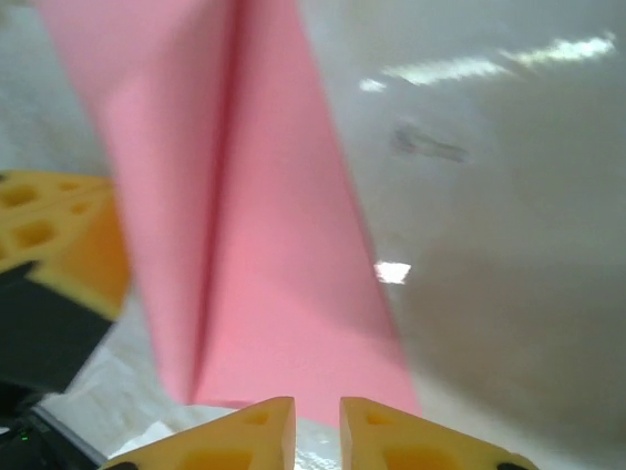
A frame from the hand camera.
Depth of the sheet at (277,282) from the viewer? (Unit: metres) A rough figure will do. 0.11
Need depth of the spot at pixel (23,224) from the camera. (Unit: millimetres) 119
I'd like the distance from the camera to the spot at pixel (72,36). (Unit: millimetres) 132
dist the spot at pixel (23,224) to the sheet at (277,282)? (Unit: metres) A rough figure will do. 0.07
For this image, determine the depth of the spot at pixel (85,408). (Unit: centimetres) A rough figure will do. 29
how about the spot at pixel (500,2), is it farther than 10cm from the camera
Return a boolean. False
